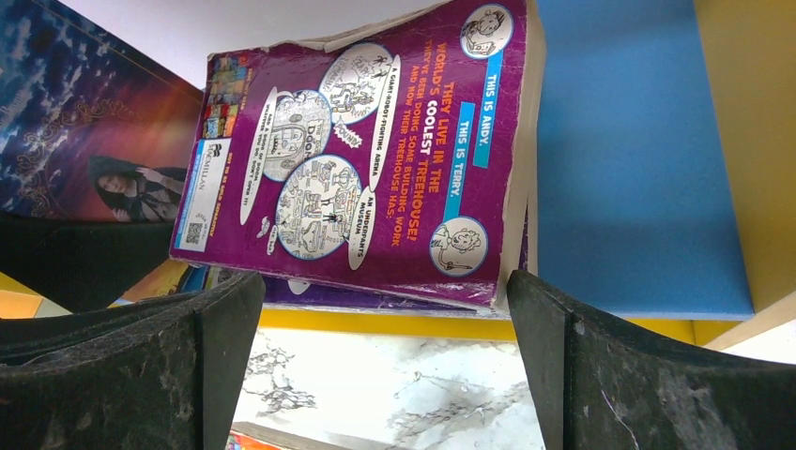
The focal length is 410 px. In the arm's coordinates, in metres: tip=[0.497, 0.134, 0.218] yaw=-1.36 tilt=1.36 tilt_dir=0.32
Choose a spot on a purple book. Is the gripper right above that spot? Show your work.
Purple book: pixel (363, 173)
Going straight down, the gripper lands at: (400, 288)
Gap right in the image ≈ -0.013 m
Gap up in the image ≈ 0.053 m
Image right, in the arm's axes = (cos(yaw), sin(yaw)) = (cos(-1.36), sin(-1.36)) = (0.209, -0.978)
Image up, in the arm's axes = (-sin(yaw), cos(yaw)) = (0.978, 0.209)
Move = gap right × image right + gap up × image up = -0.013 × (0.209, -0.978) + 0.053 × (0.978, 0.209) = (0.049, 0.024) m
Goal = tip + move = (0.497, 0.134) + (0.049, 0.024) = (0.546, 0.158) m
Length of the move = √(0.049² + 0.024²) = 0.055 m
Lined up (within 0.02 m)? 0.055 ≥ 0.02, so no
